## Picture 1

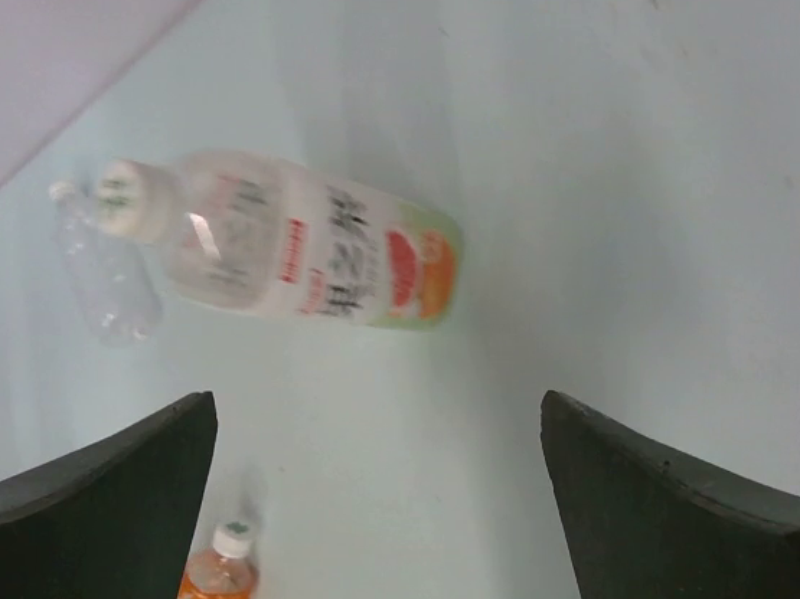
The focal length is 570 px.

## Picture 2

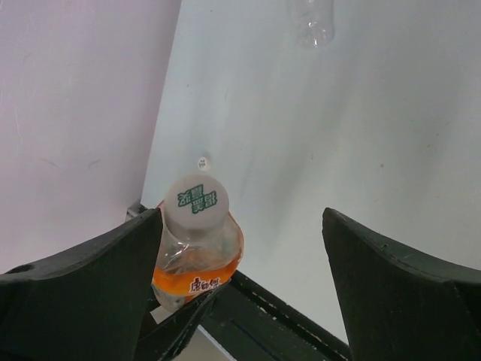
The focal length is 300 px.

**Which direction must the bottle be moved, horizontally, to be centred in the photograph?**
left

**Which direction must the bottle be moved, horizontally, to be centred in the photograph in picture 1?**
right

